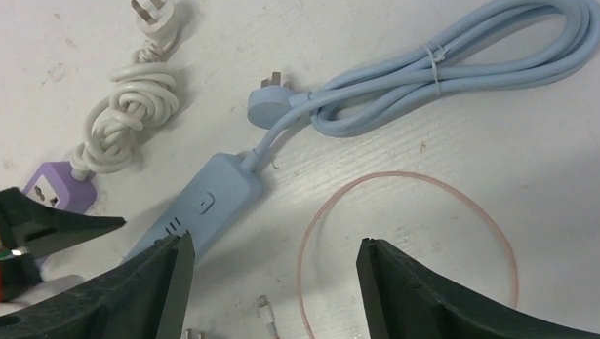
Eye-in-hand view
Point (327, 258) sits 31.8 centimetres from the camera.
Point (387, 61) sits 29.6 centimetres from the camera.
Point (413, 145) sits 29.6 centimetres from the camera.
Point (316, 295) sits 32.1 centimetres from the camera.
